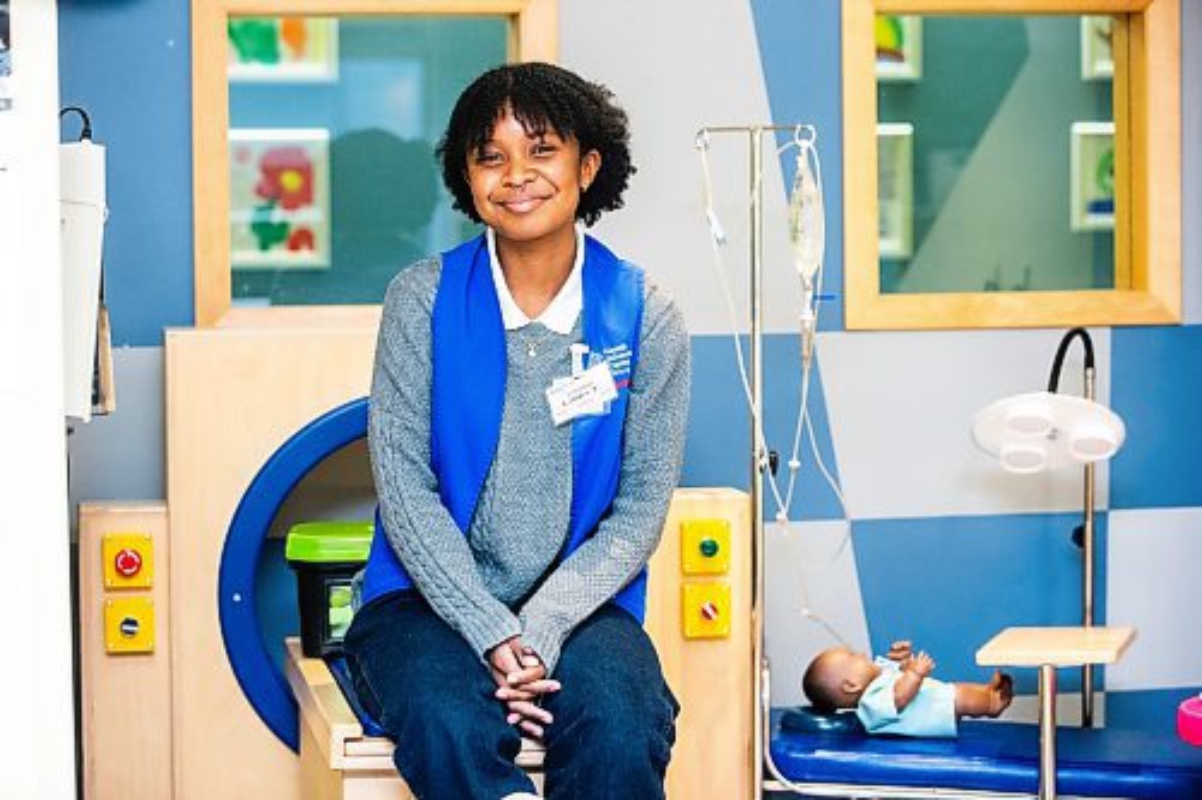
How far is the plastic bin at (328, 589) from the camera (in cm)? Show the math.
Endpoints: (326, 521), (326, 657)
True span ≈ 24.6 cm
Span in the image = 657 - 521 = 136 px
Focal length ≈ 2420 px
Distance = focal length * true span / span in the image = 2420 * 24.6 / 136 = 437.7 cm
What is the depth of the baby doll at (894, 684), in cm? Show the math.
Endpoints: (802, 681), (1014, 695)
True span ≈ 39.1 cm
Span in the image = sqrt((1014 - 802)^2 + (695 - 681)^2) = 212 px
Distance = focal length * true span / span in the image = 2420 * 39.1 / 212 = 446.3 cm
